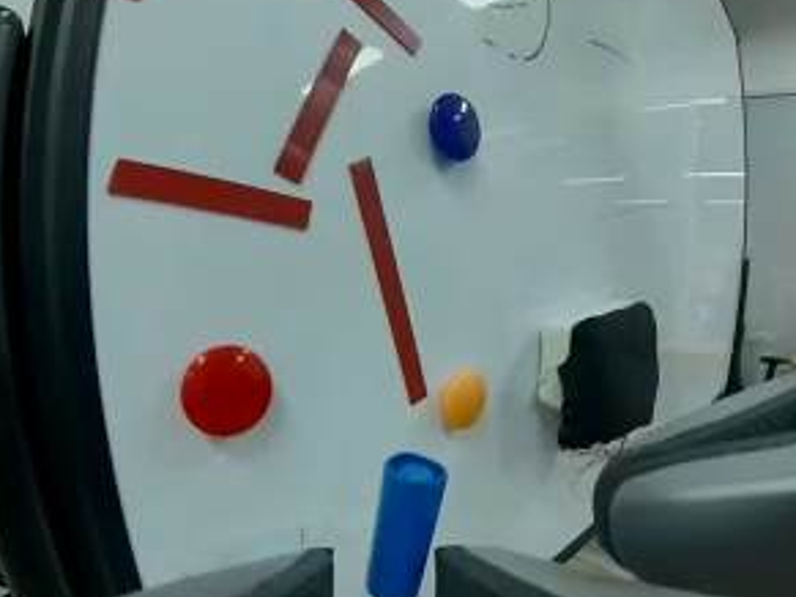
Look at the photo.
Teleop here, how wide is the red magnet @ x=228, y=384 so I can set the jaws? Report lengths in metres. Number only. 0.028
Estimate depth: the whiteboard @ x=597, y=195. Report lengths in metres. Number only. 0.264
Tell me which of the blue magnet @ x=452, y=121 and the red magnet @ x=228, y=384 is more distant from the lens. blue magnet
